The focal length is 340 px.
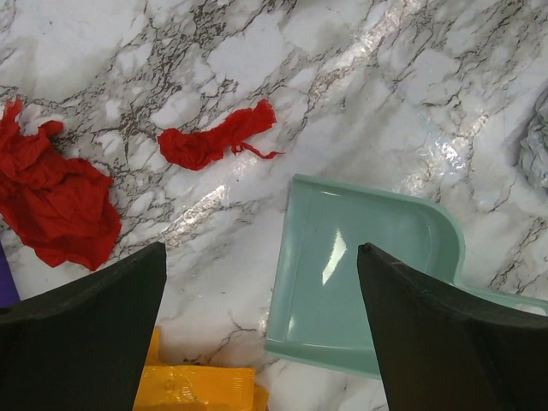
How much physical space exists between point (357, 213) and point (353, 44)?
12.5 cm

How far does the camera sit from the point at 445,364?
3.03 inches

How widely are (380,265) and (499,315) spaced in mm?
51

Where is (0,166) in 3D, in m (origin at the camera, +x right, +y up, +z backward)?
(-0.184, 0.029, -0.222)

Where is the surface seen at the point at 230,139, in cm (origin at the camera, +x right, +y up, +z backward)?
(-3.2, 5.0, -23.9)

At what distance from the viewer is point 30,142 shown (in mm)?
232

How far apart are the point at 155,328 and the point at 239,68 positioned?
0.214m

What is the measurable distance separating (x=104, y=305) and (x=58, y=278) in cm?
21.5

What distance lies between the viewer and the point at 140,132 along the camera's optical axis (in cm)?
25.1

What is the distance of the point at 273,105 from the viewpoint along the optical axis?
24.9cm

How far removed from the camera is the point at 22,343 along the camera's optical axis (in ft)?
0.207

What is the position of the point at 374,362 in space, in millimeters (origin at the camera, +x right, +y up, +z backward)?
(78, -121, -264)

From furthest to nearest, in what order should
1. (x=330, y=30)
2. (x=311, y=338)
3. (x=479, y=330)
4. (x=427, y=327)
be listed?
1. (x=311, y=338)
2. (x=330, y=30)
3. (x=427, y=327)
4. (x=479, y=330)

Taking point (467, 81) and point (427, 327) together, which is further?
point (467, 81)

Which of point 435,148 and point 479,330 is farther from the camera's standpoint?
point 435,148

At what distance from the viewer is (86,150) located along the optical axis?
0.253m

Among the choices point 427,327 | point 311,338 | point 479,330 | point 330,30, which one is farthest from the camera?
point 311,338

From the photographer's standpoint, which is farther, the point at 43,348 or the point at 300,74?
the point at 300,74

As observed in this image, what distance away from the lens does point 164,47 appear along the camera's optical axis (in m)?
0.243

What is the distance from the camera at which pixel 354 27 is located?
9.50 inches

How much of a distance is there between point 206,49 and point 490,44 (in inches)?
8.16

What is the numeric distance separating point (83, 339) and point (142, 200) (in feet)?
0.612

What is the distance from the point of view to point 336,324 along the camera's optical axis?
271 mm
